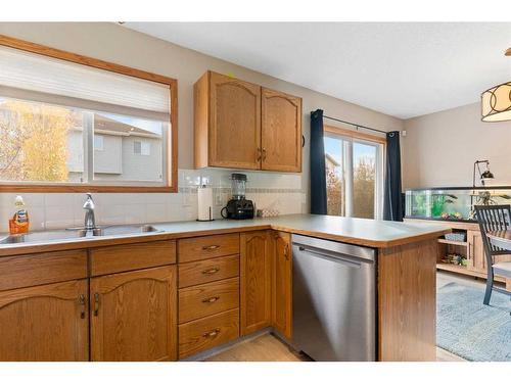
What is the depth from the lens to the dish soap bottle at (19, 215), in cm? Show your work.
Opposite edges: (19, 195), (18, 235)
Real size across the view ≈ 23.3 cm
Apparent size = √((19 - 18)² + (235 - 195)²) = 40 px
Focal length ≈ 240 px
Depth = focal length × real size / apparent size = 240 × 23.3 / 40 = 139.8 cm
